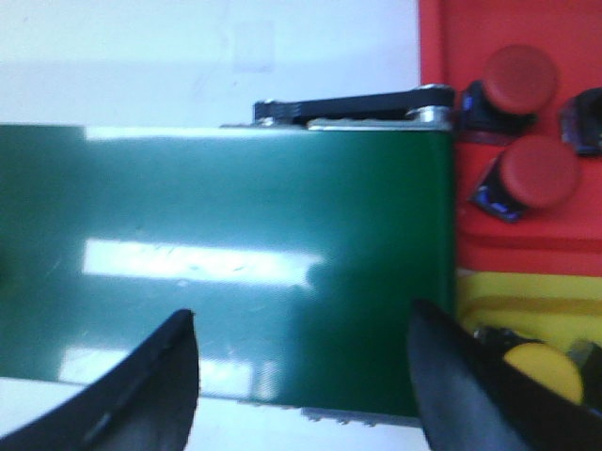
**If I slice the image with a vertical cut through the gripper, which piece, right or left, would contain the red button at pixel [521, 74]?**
right

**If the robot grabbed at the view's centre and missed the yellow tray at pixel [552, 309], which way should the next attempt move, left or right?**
right

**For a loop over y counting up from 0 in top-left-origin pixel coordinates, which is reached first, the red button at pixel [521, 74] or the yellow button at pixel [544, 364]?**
the red button

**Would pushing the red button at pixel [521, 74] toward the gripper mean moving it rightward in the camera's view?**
no

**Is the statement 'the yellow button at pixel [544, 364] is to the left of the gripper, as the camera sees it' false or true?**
false

